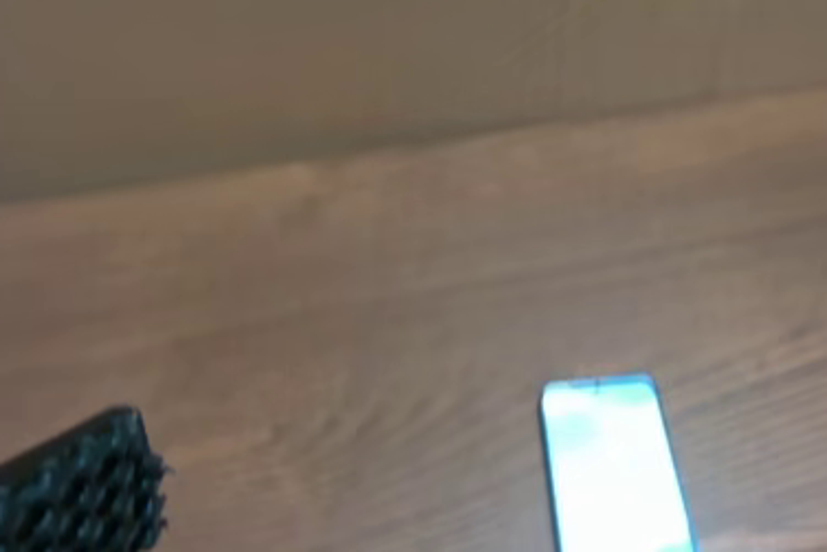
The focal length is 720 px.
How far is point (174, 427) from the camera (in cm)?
46.3
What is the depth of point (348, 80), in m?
0.61
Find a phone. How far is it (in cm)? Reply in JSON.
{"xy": [619, 493], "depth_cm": 41.4}
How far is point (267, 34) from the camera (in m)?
0.57
